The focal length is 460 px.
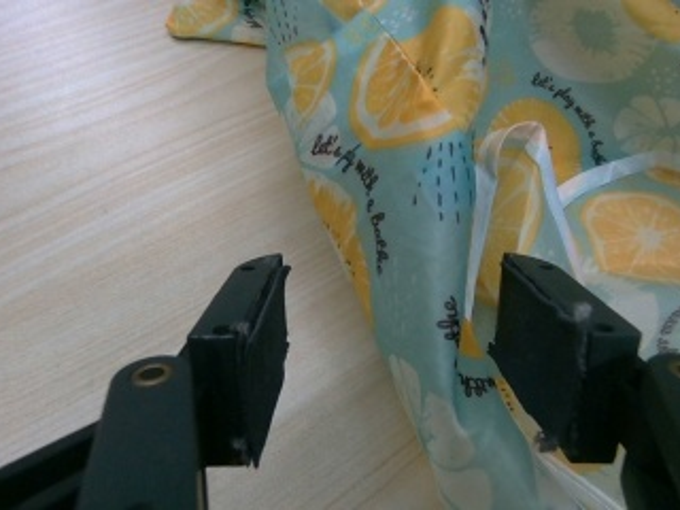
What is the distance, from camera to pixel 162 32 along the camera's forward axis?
234 mm

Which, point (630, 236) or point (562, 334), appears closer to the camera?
point (562, 334)

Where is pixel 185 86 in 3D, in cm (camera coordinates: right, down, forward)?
(-7.1, -7.8, 21.5)

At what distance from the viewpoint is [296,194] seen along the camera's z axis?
18.6 cm

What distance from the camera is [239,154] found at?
7.68 inches

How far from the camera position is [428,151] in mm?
108

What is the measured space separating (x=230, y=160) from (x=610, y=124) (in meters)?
0.165

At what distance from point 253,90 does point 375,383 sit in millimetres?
145

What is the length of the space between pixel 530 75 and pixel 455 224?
14.5 centimetres

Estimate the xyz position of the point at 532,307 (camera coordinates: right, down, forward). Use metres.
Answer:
(0.035, 0.010, 0.083)

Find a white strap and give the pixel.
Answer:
(547, 173)

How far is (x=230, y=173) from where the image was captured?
0.622 ft

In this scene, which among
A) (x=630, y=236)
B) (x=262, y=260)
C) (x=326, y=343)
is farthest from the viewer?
(x=630, y=236)

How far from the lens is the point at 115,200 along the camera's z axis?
0.179m

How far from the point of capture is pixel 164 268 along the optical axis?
0.543 ft

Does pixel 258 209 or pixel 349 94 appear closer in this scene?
pixel 349 94

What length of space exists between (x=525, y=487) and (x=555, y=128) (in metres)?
0.157

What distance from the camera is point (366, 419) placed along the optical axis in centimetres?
14.3
